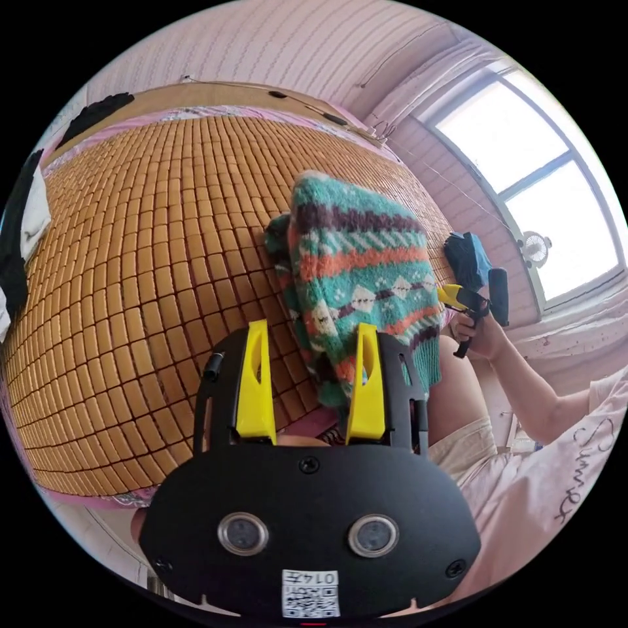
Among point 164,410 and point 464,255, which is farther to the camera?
point 464,255

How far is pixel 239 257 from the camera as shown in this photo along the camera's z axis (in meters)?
0.361

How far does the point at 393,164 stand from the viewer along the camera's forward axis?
1184 millimetres

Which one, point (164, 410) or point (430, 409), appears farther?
point (430, 409)

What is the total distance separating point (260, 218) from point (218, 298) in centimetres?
24.1

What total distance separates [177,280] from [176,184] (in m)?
0.315

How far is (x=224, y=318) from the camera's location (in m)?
0.318

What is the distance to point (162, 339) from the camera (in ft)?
0.833

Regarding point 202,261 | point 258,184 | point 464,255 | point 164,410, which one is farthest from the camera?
point 464,255

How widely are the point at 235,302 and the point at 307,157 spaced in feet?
2.373

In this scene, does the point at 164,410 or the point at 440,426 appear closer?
the point at 164,410

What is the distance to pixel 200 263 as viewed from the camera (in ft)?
1.044

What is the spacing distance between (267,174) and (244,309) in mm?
473

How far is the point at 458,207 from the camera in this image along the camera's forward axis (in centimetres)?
173.6

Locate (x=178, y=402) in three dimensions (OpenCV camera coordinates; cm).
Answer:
(-23.3, 13.8, 24.1)

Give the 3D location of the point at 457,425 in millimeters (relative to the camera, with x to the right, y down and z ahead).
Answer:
(476, 355, 454)

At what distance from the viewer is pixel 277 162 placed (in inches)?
20.20

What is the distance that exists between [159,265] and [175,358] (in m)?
0.189

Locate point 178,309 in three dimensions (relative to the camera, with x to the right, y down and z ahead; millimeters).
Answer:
(-253, -21, 282)

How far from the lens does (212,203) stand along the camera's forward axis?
14.39 inches

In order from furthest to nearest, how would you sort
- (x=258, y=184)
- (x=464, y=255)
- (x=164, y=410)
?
1. (x=464, y=255)
2. (x=258, y=184)
3. (x=164, y=410)

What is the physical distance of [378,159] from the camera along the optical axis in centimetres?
103.0

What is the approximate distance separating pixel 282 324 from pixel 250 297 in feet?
0.269
